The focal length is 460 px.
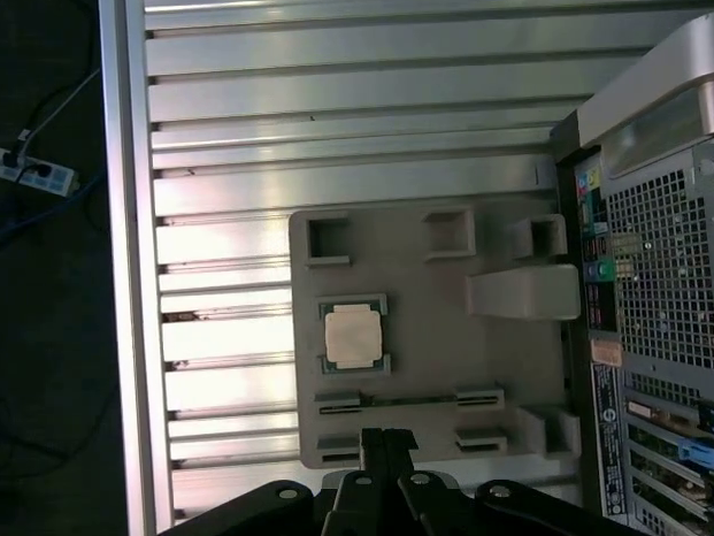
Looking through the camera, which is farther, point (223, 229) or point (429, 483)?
point (223, 229)

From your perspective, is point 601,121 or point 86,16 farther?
point 86,16

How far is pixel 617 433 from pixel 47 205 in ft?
4.403

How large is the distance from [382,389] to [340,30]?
0.991 feet

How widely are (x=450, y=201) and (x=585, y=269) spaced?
120 millimetres

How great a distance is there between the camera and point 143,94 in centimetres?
37.8

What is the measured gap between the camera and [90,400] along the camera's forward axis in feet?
3.809

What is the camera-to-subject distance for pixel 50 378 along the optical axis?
1.160m

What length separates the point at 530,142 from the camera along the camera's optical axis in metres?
0.387

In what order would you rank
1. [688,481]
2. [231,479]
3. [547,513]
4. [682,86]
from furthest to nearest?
[231,479], [688,481], [682,86], [547,513]

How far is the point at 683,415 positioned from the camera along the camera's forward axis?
0.272 metres

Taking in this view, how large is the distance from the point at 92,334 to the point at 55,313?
0.110 metres

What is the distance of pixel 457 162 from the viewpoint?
1.258 feet

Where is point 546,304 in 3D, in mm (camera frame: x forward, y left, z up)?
(233, -97, -19)

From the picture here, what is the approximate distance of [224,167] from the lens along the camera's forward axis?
0.379 metres

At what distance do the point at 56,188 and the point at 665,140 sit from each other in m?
1.331

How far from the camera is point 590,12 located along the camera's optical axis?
396mm

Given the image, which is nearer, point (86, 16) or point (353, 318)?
point (353, 318)

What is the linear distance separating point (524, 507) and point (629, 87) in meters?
0.265

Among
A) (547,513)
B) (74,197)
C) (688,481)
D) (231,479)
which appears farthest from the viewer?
(74,197)

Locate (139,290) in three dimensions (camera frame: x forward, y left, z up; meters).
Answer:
(0.373, 0.179, -0.019)

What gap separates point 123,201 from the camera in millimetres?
372

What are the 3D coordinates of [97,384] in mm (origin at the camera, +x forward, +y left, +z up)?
(1164, 673, -303)
